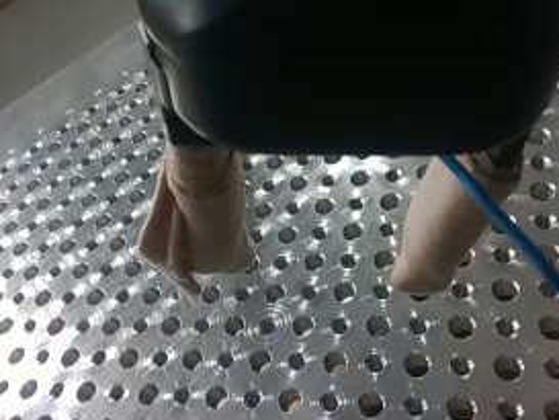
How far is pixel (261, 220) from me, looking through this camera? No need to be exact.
about 27 centimetres
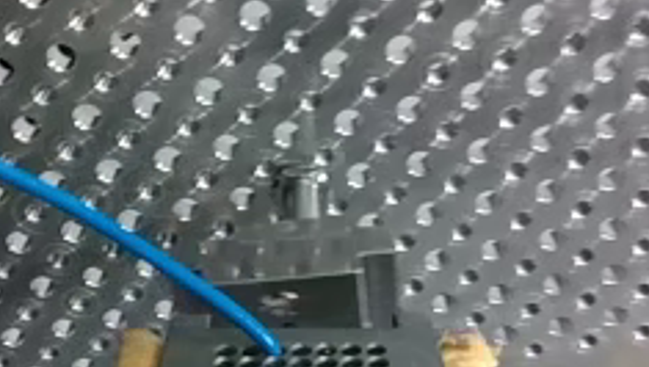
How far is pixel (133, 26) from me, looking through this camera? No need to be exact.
about 24 centimetres
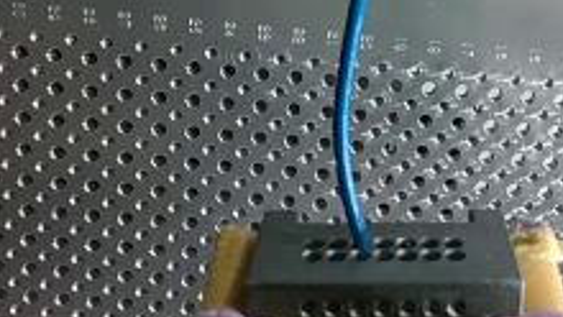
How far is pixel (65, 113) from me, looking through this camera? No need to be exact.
about 48 centimetres
